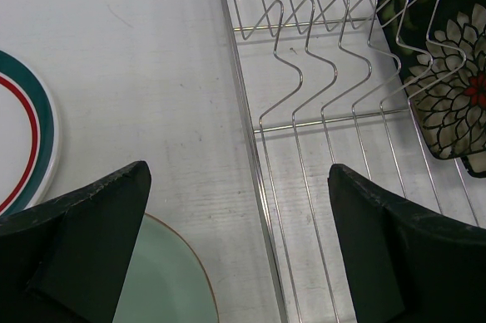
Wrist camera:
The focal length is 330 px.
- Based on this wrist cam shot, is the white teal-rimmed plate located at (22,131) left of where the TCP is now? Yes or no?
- yes
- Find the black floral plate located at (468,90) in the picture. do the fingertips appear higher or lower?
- lower
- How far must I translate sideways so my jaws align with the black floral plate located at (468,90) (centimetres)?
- right: 19.2 cm
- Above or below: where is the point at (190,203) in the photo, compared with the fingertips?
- below
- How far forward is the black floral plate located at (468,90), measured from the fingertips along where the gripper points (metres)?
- 0.125 m
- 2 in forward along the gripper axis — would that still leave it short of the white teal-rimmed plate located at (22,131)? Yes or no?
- yes
